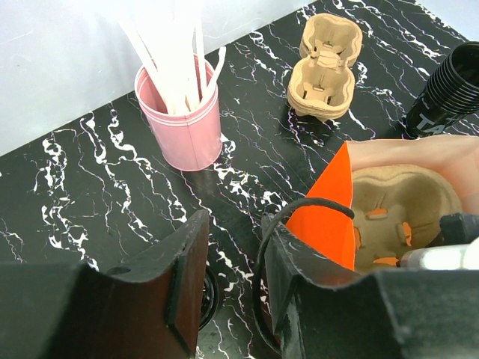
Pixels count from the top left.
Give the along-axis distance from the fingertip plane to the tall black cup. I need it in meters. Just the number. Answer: 0.286
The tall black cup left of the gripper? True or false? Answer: False
